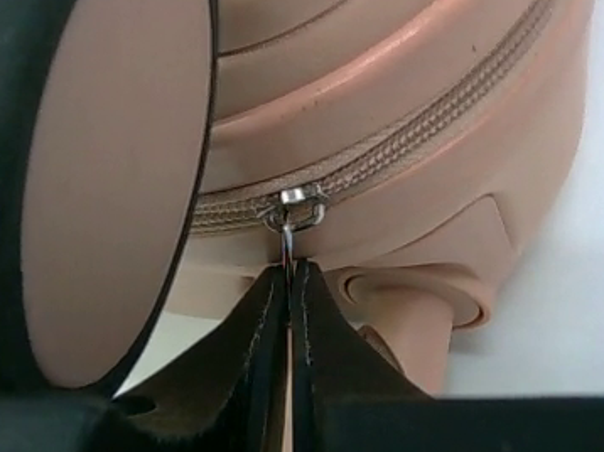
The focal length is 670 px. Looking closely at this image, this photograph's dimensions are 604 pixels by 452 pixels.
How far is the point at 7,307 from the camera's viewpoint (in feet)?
0.21

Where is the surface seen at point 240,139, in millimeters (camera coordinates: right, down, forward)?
(-12, -16, 126)

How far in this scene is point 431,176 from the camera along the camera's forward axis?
0.15 metres

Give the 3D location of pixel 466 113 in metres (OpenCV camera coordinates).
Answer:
(0.036, -0.024, 0.143)

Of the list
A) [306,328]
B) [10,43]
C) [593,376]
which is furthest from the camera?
[593,376]

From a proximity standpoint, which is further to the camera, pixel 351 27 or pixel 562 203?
pixel 562 203

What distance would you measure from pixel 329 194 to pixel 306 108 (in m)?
0.03

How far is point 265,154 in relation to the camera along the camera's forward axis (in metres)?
0.13

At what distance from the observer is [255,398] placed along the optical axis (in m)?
0.09

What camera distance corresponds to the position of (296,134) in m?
0.13

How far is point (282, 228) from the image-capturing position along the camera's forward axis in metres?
0.15

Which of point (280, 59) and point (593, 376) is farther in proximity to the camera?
point (593, 376)

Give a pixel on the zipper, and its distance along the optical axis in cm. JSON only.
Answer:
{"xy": [449, 130], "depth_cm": 14.4}

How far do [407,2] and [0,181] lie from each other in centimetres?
8.2

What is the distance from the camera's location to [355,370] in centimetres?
8.9

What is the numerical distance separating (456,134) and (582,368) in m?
0.10

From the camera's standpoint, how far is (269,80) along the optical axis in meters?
0.12
